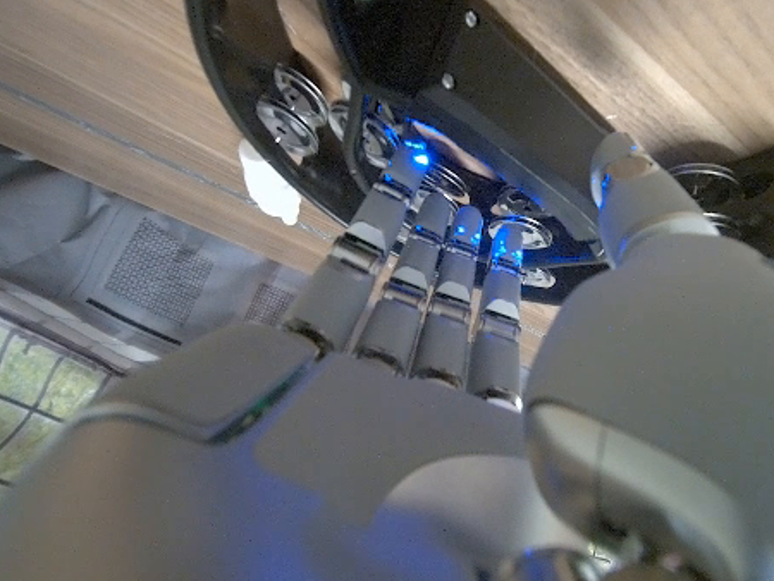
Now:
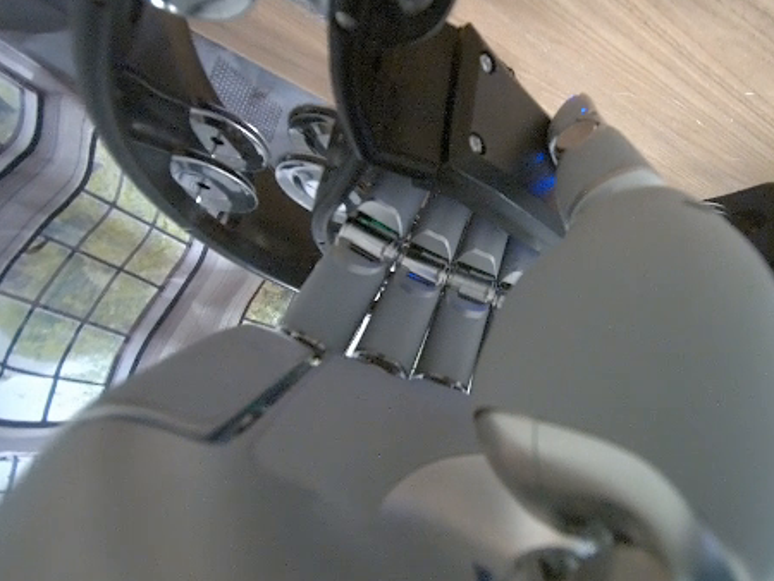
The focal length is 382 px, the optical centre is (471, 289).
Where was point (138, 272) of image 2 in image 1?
[0, 474]
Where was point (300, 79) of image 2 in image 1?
[234, 238]
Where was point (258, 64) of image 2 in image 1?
[190, 223]
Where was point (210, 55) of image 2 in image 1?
[136, 217]
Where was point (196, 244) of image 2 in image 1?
hidden
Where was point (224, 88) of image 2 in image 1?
[148, 248]
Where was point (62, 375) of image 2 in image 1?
out of view
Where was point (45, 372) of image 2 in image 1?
out of view
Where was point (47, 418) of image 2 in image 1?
out of view
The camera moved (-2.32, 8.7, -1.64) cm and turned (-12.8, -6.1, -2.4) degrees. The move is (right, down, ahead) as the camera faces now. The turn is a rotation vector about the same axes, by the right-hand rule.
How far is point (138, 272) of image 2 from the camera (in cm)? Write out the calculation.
In image 1: (0, 474)
Lens distortion: small, but non-square pixels can throw off triangulation
Depth: about 53.4 cm
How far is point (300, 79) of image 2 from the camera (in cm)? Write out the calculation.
In image 1: (234, 238)
Lens distortion: small, but non-square pixels can throw off triangulation
Depth: about 59.6 cm
